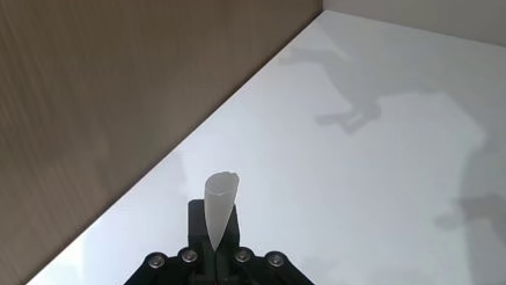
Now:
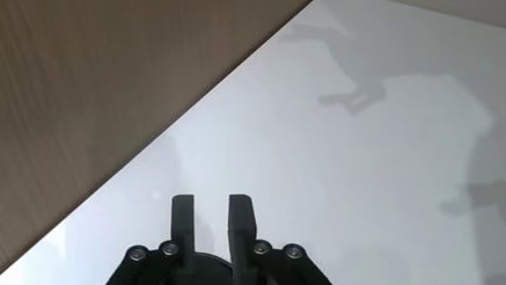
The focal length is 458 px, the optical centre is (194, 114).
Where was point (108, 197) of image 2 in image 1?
[115, 219]
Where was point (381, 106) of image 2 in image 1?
[377, 124]
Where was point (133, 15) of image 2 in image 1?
[135, 46]
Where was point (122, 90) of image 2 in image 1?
[126, 117]
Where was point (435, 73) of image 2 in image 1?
[429, 91]
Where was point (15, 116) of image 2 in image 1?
[26, 144]
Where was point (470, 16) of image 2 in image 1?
[463, 34]
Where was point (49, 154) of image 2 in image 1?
[58, 179]
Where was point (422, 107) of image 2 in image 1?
[416, 124]
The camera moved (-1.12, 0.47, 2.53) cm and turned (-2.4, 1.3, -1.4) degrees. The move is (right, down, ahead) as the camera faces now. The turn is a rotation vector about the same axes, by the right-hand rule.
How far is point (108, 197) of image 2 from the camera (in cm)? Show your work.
In image 1: (115, 219)
Lens distortion: small
Without the rotation = (115, 219) rotated by (2.4, -1.3, 1.4) degrees = (103, 197)
Disparity in x = 103 − 108 = -5 px, too small to triangulate
Estimated depth ≈ 50.1 cm
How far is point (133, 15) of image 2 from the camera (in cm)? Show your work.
In image 1: (135, 46)
Lens distortion: small
Without the rotation = (135, 46) rotated by (2.4, -1.3, 1.4) degrees = (126, 24)
Disparity in y = 24 − 15 = 9 px, too small to triangulate
Estimated depth ≈ 46.0 cm
